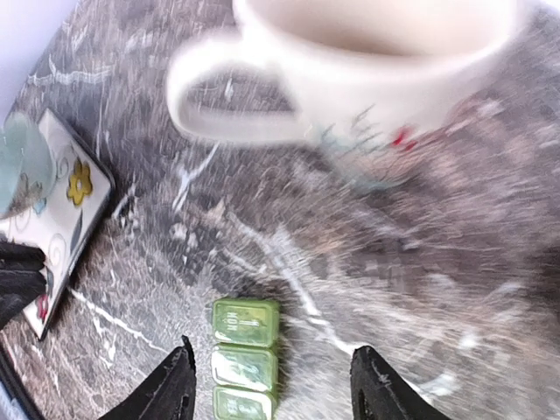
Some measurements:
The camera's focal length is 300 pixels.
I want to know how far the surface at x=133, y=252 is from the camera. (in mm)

The camera is 235 millimetres from the surface at x=133, y=252.

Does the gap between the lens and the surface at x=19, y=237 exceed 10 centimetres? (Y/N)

Y

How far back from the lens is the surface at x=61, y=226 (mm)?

Maybe 259 millimetres.

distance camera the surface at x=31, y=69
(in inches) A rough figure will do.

It's roughly 15 inches from the lens.

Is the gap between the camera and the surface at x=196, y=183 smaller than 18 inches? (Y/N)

Y

